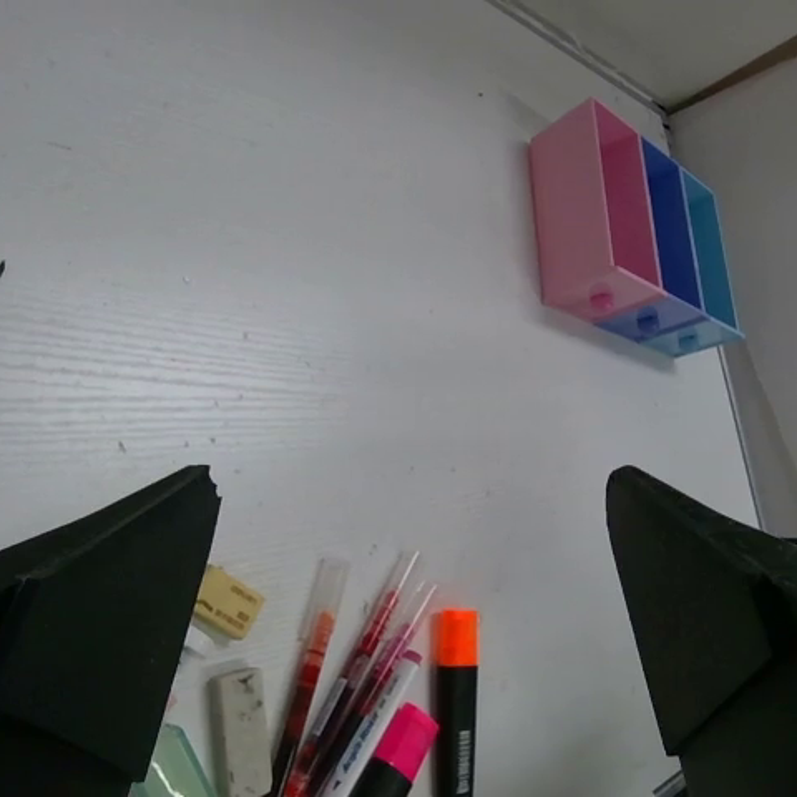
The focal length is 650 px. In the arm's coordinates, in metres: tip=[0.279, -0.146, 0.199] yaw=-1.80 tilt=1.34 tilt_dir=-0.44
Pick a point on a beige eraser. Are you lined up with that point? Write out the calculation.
Beige eraser: pixel (228, 605)
Going straight down, the gripper lands at: (134, 564)
Gap right in the image ≈ 0.041 m
Gap up in the image ≈ -0.016 m
Image right, in the arm's axes = (cos(yaw), sin(yaw)) = (cos(-1.80), sin(-1.80)) = (-0.227, -0.974)
Image up, in the arm's axes = (-sin(yaw), cos(yaw)) = (0.974, -0.227)
Move = gap right · image right + gap up · image up = 0.041 · (-0.227, -0.974) + (-0.016) · (0.974, -0.227) = (-0.025, -0.036) m
New position = tip + move = (0.279, -0.146) + (-0.025, -0.036) = (0.254, -0.182) m
Length of the move = √((-0.025)² + (-0.036)²) = 0.044 m
Lined up (within 0.02 m)? 0.044 ≥ 0.02, so no
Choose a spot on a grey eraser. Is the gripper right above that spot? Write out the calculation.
Grey eraser: pixel (236, 693)
Going straight down, the gripper lands at: (134, 564)
Gap right in the image ≈ 0.050 m
Gap up in the image ≈ -0.054 m
Image right, in the arm's axes = (cos(yaw), sin(yaw)) = (cos(-1.80), sin(-1.80)) = (-0.227, -0.974)
Image up, in the arm's axes = (-sin(yaw), cos(yaw)) = (0.974, -0.227)
Move = gap right · image right + gap up · image up = 0.050 · (-0.227, -0.974) + (-0.054) · (0.974, -0.227) = (-0.064, -0.036) m
New position = tip + move = (0.279, -0.146) + (-0.064, -0.036) = (0.215, -0.182) m
Length of the move = √((-0.064)² + (-0.036)²) = 0.073 m
Lined up (within 0.02 m)? 0.073 ≥ 0.02, so no
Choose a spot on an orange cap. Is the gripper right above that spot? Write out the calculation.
Orange cap: pixel (457, 626)
Going straight down, the gripper lands at: (134, 564)
Gap right in the image ≈ 0.185 m
Gap up in the image ≈ -0.022 m
Image right, in the arm's axes = (cos(yaw), sin(yaw)) = (cos(-1.80), sin(-1.80)) = (-0.227, -0.974)
Image up, in the arm's axes = (-sin(yaw), cos(yaw)) = (0.974, -0.227)
Move = gap right · image right + gap up · image up = 0.185 · (-0.227, -0.974) + (-0.022) · (0.974, -0.227) = (-0.063, -0.175) m
New position = tip + move = (0.279, -0.146) + (-0.063, -0.175) = (0.216, -0.321) m
Length of the move = √((-0.063)² + (-0.175)²) = 0.186 m
Lined up (within 0.02 m)? 0.186 ≥ 0.02, so no
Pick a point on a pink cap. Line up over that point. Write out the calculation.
Pink cap: pixel (405, 743)
Going straight down, the gripper lands at: (134, 564)
Gap right in the image ≈ 0.146 m
Gap up in the image ≈ -0.082 m
Image right, in the arm's axes = (cos(yaw), sin(yaw)) = (cos(-1.80), sin(-1.80)) = (-0.227, -0.974)
Image up, in the arm's axes = (-sin(yaw), cos(yaw)) = (0.974, -0.227)
Move = gap right · image right + gap up · image up = 0.146 · (-0.227, -0.974) + (-0.082) · (0.974, -0.227) = (-0.113, -0.124) m
New position = tip + move = (0.279, -0.146) + (-0.113, -0.124) = (0.166, -0.270) m
Length of the move = √((-0.113)² + (-0.124)²) = 0.168 m
Lined up to begin with (within 0.02 m)? 0.168 ≥ 0.02, so no
